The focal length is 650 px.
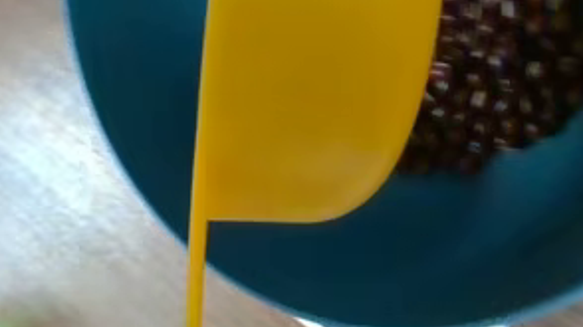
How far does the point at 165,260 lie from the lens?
333 millimetres

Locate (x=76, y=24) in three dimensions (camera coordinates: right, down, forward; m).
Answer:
(-0.064, -0.042, 0.187)

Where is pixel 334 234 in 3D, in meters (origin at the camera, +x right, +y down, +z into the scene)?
(0.012, 0.021, 0.194)

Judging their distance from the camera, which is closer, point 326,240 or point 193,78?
point 326,240

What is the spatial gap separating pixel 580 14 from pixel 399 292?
0.277ft

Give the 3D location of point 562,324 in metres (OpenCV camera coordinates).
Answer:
(0.093, 0.056, 0.237)

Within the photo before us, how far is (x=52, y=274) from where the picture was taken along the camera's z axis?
0.389m

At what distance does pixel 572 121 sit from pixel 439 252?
4.9cm

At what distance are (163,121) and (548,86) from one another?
11.0 centimetres

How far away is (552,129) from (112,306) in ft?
0.878

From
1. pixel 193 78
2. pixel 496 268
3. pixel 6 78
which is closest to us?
pixel 496 268

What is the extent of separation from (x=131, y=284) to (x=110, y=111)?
0.601ft

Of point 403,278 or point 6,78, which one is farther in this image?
point 6,78

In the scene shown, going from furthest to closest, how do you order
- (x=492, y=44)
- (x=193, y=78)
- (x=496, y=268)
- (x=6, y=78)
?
1. (x=6, y=78)
2. (x=193, y=78)
3. (x=492, y=44)
4. (x=496, y=268)

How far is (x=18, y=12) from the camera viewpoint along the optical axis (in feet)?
1.154

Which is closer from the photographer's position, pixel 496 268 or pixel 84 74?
pixel 496 268

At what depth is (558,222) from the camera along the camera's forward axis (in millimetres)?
168

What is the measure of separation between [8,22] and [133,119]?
0.691ft

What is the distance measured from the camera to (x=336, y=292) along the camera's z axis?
0.563ft

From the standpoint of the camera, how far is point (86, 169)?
1.147 ft

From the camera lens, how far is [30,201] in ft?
1.258

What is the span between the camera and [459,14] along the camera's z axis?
18.8cm

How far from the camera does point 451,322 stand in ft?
0.479
